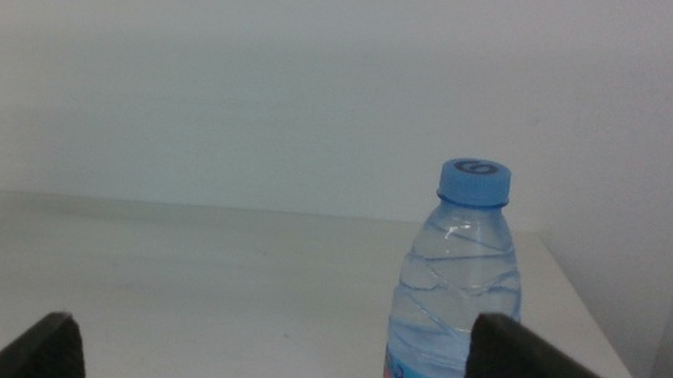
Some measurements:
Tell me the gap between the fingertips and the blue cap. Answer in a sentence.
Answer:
The blue cap is 21 cm away.
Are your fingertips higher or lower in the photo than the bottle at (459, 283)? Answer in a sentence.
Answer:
In the photo, the fingertips appear lower than the bottle at (459, 283).
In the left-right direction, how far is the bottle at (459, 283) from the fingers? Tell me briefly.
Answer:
Roughly 10 cm to the right.
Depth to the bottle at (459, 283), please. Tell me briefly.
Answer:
31 cm from the camera.
